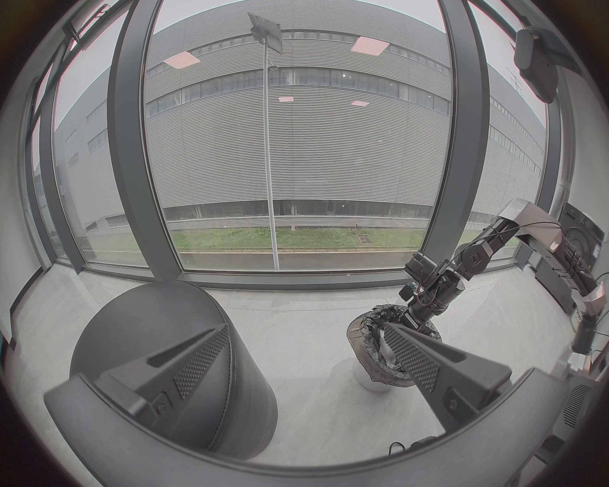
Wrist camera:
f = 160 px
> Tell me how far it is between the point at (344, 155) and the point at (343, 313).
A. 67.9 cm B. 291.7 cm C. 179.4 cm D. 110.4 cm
A.
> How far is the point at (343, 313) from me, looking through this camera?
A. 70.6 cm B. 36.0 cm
A.
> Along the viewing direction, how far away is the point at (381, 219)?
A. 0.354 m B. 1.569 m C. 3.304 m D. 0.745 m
D.
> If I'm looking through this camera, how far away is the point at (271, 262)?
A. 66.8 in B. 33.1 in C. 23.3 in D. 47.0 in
B.
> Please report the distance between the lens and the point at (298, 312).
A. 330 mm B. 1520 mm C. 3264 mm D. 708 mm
D.
